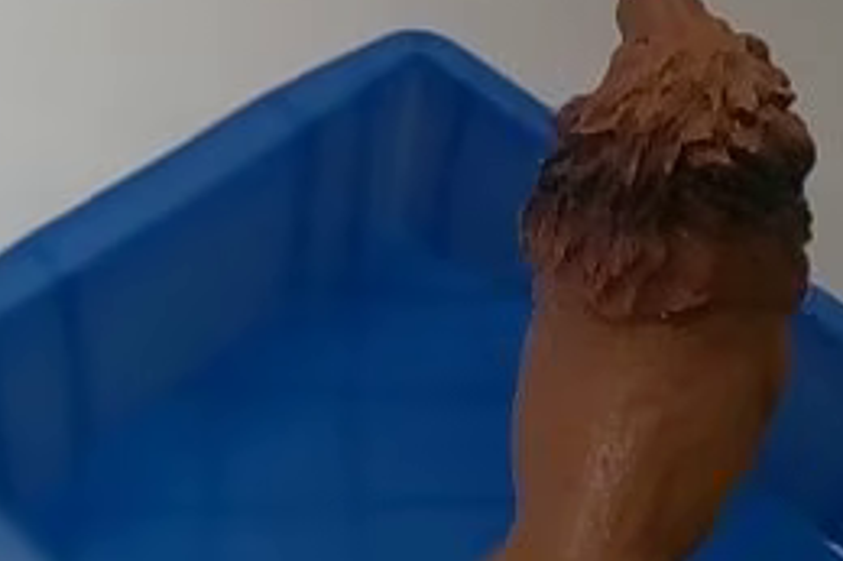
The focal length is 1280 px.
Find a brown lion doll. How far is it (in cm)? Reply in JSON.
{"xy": [669, 212], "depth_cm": 15.4}
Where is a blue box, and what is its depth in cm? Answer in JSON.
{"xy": [199, 439], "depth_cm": 32.1}
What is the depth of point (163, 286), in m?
0.30
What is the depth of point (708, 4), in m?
0.50
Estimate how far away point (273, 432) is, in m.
0.33
